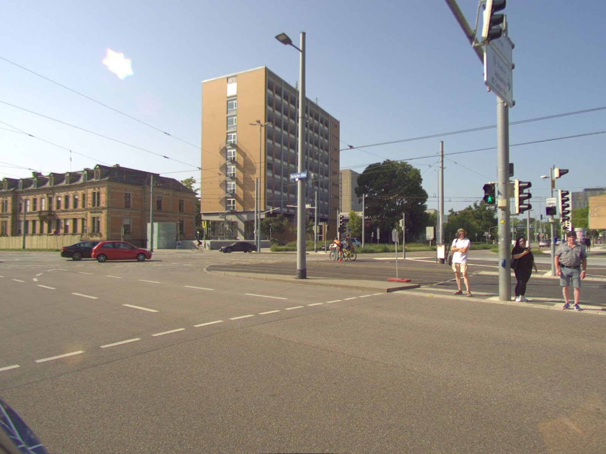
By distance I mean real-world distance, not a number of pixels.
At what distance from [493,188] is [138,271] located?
54.9 feet

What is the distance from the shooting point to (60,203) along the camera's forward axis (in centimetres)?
6926

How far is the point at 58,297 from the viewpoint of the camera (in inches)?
371

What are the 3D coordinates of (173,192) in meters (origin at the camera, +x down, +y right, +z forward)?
(-6.54, -24.88, 72.66)

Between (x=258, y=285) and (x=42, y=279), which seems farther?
(x=42, y=279)

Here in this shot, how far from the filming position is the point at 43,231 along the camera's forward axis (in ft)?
235

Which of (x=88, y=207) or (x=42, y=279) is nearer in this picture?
(x=42, y=279)

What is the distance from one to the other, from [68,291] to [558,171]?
18977 millimetres

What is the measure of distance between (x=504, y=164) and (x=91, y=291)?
11.6 m

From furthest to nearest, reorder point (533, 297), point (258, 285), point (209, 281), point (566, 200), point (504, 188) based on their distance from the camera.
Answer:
point (566, 200) > point (209, 281) > point (258, 285) > point (533, 297) > point (504, 188)

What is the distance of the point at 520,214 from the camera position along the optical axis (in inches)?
372

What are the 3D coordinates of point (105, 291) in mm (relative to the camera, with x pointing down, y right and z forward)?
(1767, -5561, 10677)

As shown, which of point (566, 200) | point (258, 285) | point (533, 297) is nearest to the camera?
point (533, 297)

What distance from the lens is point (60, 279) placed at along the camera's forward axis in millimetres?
14739

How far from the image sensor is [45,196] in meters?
71.6

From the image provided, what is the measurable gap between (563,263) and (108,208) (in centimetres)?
6565

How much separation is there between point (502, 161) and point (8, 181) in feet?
311

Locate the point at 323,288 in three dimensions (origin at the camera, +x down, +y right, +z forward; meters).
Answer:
(1.85, 0.63, 11.79)

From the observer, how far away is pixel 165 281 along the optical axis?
14082mm

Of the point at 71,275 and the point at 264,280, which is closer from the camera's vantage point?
the point at 264,280

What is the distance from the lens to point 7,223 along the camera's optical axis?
250ft

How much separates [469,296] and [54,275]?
53.6 feet

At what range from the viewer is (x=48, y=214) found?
69.3 metres
